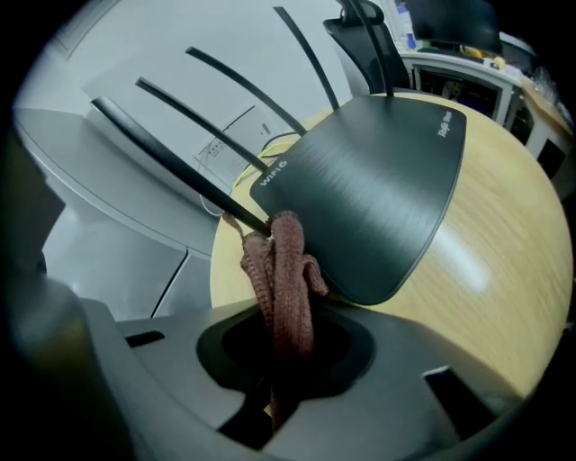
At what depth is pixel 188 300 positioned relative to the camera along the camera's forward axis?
1.323 feet

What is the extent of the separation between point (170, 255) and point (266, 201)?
1.210 ft

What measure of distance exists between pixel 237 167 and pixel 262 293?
57.5 cm

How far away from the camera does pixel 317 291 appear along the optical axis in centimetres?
8.4

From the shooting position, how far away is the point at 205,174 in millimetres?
487

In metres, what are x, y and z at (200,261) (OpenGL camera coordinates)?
(-0.283, -0.106, -0.379)

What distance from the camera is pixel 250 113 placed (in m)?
0.400

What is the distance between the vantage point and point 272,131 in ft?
1.551

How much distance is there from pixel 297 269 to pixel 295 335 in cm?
3.9

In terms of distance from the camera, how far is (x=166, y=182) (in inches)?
21.76

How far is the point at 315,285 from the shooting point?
84 mm

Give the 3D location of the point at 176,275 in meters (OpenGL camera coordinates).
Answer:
(-0.354, -0.148, -0.342)

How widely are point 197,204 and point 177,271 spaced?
0.508 metres

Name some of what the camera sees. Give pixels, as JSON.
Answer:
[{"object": "cloth", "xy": [283, 269]}, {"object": "router", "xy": [369, 189]}, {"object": "round wooden bench", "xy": [504, 262]}]

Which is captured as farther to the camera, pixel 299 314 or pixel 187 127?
pixel 187 127

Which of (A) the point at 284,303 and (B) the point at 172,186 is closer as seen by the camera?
(A) the point at 284,303

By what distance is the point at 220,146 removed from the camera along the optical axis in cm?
43.9

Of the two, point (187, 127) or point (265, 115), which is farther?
point (265, 115)
